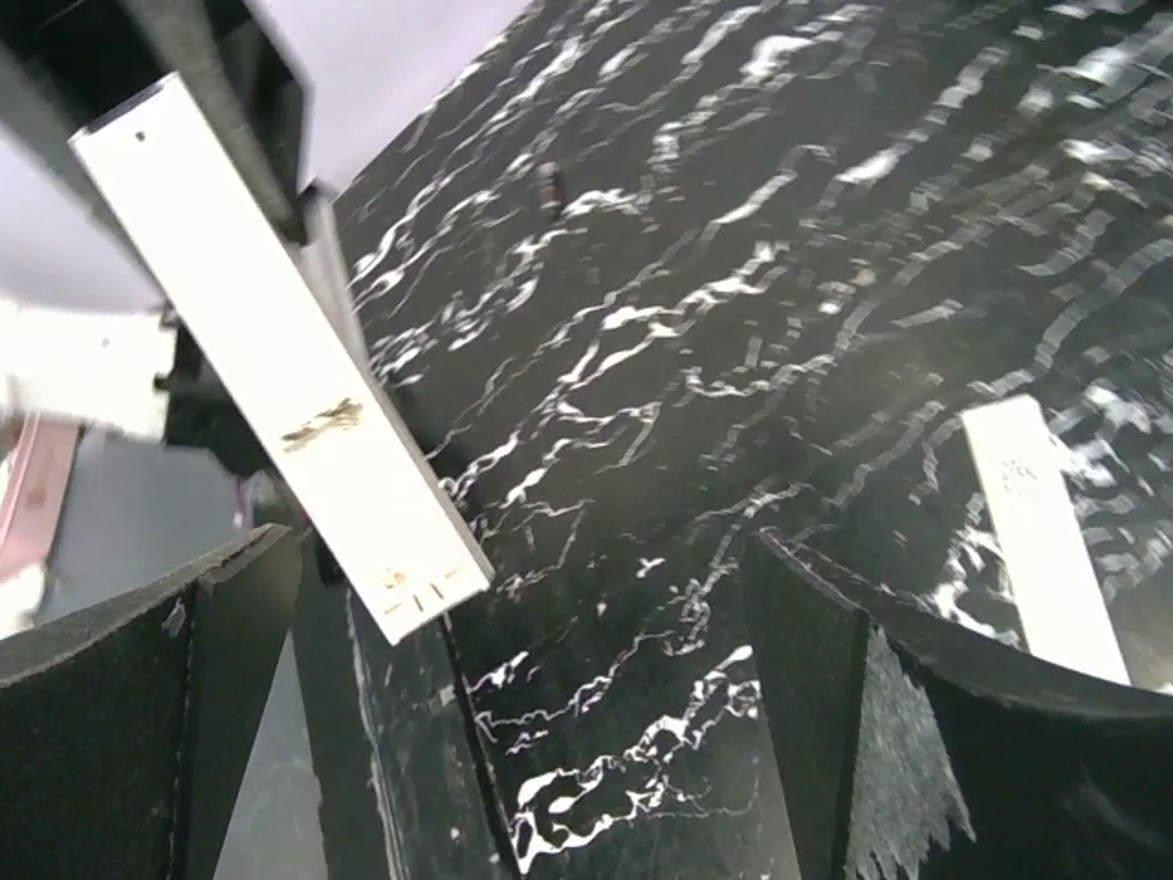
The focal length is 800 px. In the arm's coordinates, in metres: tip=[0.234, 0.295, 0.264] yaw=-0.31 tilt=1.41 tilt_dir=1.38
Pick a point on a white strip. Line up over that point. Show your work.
White strip: at (1071, 637)
Going straight down, the gripper lands at: (868, 723)
Gap right in the image ≈ 0.082 m
Gap up in the image ≈ 0.023 m
Image right, in the arm's axes = (cos(yaw), sin(yaw)) = (cos(-0.31), sin(-0.31)) = (0.952, -0.305)
Image up, in the arm's axes = (-sin(yaw), cos(yaw)) = (0.305, 0.952)
Move = gap right × image right + gap up × image up = 0.082 × (0.952, -0.305) + 0.023 × (0.305, 0.952) = (0.085, -0.003) m
New position = tip + move = (0.234, 0.295) + (0.085, -0.003) = (0.319, 0.292) m
Length of the move = √(0.085² + (-0.003)²) = 0.085 m
Already lined up (within 0.02 m)? 0.085 ≥ 0.02, so no
